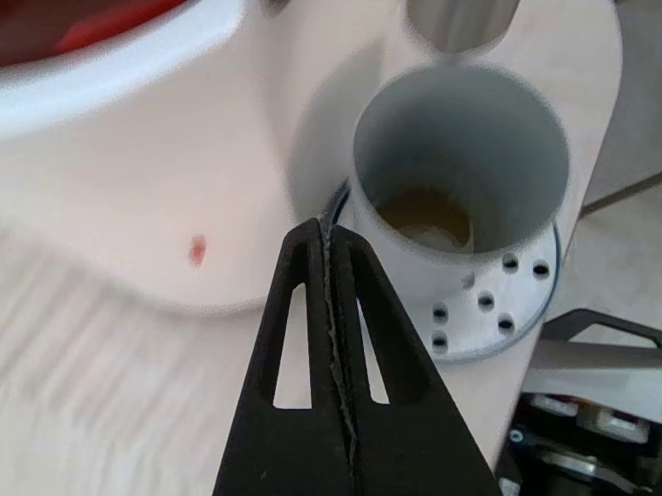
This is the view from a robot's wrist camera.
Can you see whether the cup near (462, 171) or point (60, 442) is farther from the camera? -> point (60, 442)
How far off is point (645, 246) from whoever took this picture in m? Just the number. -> 1.103
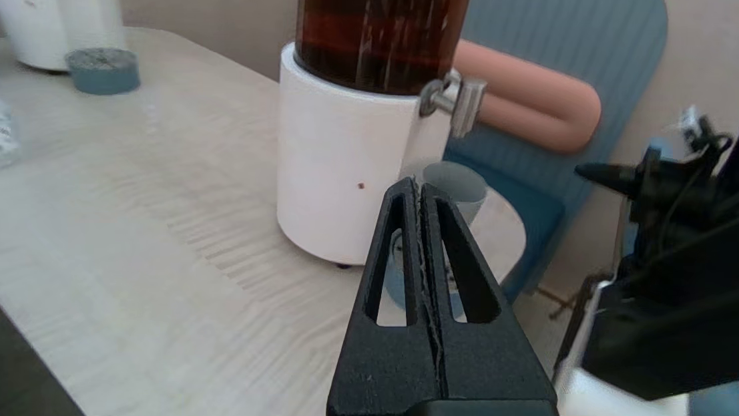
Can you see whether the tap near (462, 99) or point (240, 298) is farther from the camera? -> point (240, 298)
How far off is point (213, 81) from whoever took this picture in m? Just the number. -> 1.009
